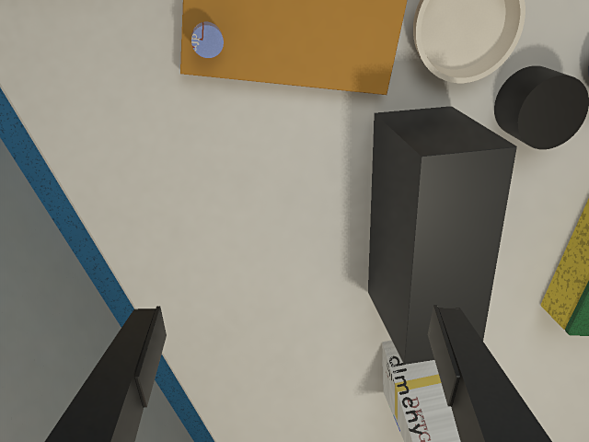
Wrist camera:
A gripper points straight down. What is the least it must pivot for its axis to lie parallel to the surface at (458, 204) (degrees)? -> 90
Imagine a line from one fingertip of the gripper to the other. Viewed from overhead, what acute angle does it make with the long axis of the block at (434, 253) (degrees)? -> 88
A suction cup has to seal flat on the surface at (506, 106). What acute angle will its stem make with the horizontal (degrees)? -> 0
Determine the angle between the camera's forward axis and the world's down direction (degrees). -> 29
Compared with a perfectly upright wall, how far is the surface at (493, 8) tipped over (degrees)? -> 90
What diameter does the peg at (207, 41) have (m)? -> 0.016
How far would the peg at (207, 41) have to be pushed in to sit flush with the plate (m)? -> 0.014
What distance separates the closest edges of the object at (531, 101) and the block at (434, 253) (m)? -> 0.029
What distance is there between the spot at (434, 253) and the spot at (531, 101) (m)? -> 0.109
